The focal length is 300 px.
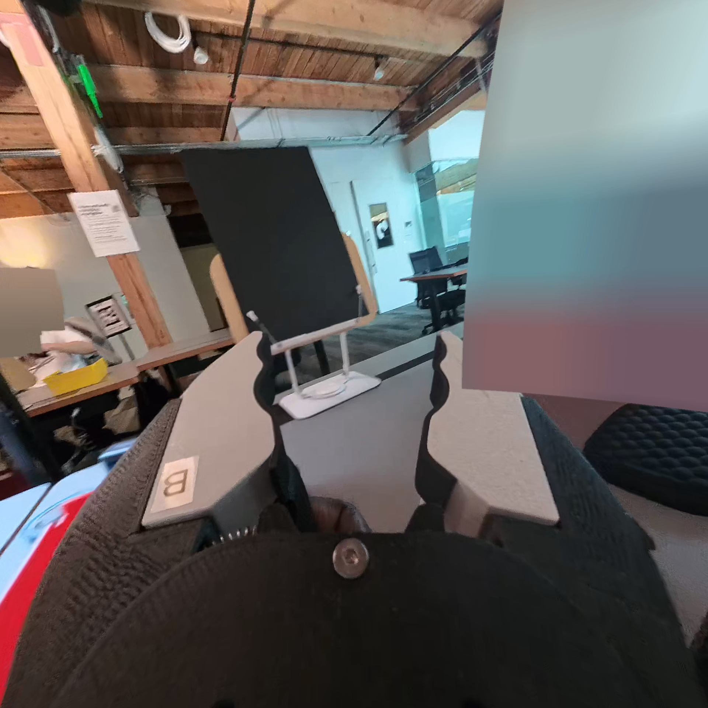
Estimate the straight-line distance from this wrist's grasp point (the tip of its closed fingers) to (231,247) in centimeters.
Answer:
58.2

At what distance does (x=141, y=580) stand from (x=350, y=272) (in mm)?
712

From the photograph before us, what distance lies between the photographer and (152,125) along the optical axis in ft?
13.63

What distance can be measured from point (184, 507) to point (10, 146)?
5.46 metres

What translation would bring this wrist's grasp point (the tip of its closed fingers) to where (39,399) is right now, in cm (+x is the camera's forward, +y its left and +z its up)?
(135.6, 158.7, -24.1)

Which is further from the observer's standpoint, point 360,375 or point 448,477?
point 360,375

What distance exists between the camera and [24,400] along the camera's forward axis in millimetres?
1564

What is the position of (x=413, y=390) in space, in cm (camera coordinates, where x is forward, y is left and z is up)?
(65.2, -13.0, -8.0)

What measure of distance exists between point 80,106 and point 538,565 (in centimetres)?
430.4

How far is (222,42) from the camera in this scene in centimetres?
307.9

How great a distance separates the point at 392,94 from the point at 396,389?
5745mm

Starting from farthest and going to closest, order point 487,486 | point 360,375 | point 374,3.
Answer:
point 374,3 → point 360,375 → point 487,486

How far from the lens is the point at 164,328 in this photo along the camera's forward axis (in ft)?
8.22

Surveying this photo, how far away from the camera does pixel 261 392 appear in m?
0.09

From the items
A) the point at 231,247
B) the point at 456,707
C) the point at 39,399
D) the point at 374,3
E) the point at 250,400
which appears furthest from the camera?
the point at 374,3

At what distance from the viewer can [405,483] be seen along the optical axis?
15.31 inches

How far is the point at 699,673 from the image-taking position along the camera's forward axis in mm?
185

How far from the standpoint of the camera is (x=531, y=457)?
70 millimetres

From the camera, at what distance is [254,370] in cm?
10.0

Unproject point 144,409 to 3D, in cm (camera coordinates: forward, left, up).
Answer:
(194.2, 136.8, -36.3)

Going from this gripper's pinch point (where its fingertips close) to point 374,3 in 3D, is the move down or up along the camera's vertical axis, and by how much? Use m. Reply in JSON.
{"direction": "up", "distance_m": 3.547}

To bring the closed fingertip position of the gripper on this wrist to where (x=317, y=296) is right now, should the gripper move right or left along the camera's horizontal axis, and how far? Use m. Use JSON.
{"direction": "left", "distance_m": 0.082}

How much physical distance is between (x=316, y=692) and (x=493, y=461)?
52 millimetres

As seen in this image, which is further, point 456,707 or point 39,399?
point 39,399

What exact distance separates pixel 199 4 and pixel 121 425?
362.7 centimetres

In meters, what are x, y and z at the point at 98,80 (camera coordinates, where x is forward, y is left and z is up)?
(2.997, 2.577, 2.763)

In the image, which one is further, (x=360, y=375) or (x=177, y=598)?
(x=360, y=375)
